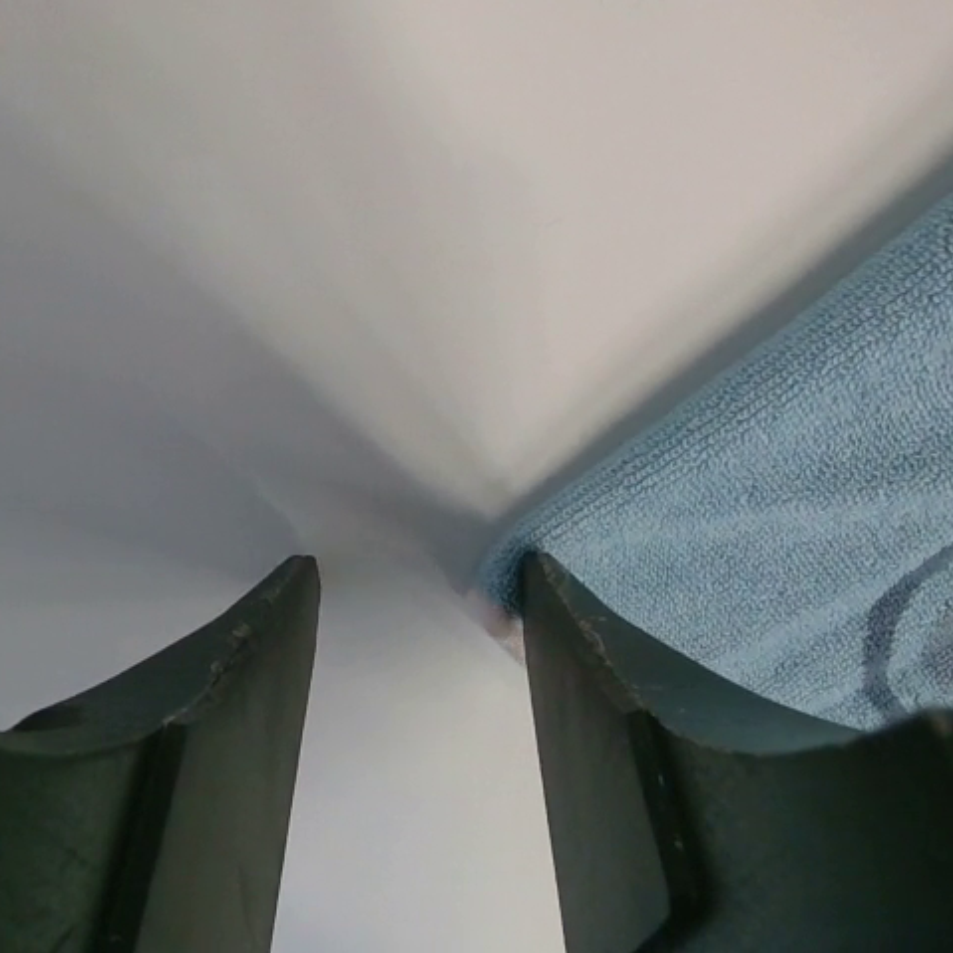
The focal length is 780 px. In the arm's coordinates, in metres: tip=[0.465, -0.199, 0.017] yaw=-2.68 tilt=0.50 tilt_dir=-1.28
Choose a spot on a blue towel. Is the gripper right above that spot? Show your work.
Blue towel: pixel (828, 528)
Spot straight below the gripper: (411, 571)
Error right in the image ~ 0.080 m
Error up in the image ~ 0.007 m
Image right, in the arm's axes = (cos(yaw), sin(yaw)) = (cos(-2.68), sin(-2.68)) = (-0.895, -0.445)
Image up, in the arm's axes = (-sin(yaw), cos(yaw)) = (0.445, -0.895)
Move = error right * image right + error up * image up = 0.080 * (-0.895, -0.445) + 0.007 * (0.445, -0.895) = (-0.068, -0.042) m
New position = tip + move = (0.465, -0.199) + (-0.068, -0.042) = (0.397, -0.241) m
Distance to move = sqrt((-0.068)**2 + (-0.042)**2) = 0.080 m
Lined up (within 0.02 m)? 0.080 >= 0.02, so no
